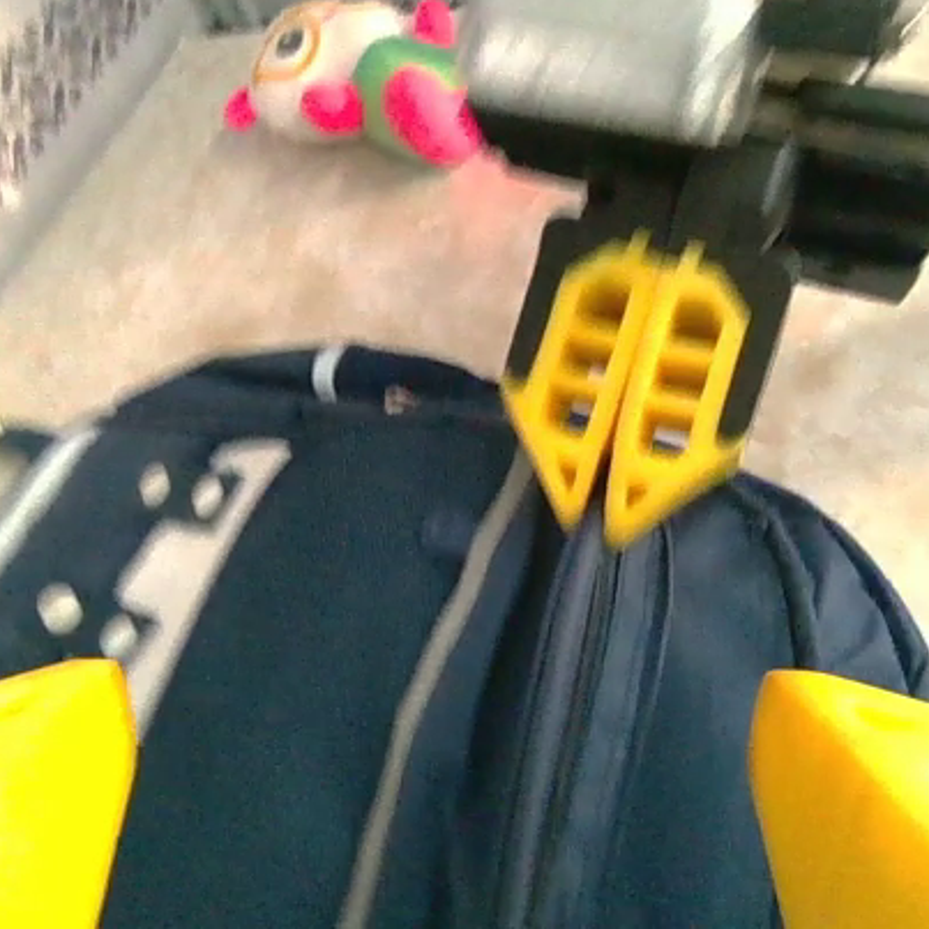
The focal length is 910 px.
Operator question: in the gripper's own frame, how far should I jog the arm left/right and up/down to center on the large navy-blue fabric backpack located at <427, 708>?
Left by 0.3 centimeters, down by 8.3 centimeters.
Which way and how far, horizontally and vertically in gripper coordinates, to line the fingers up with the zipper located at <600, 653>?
Right by 3.3 centimeters, down by 6.0 centimeters.
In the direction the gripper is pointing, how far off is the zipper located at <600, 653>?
7.5 centimeters.
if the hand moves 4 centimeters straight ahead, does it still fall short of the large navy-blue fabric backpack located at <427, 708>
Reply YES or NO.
YES.
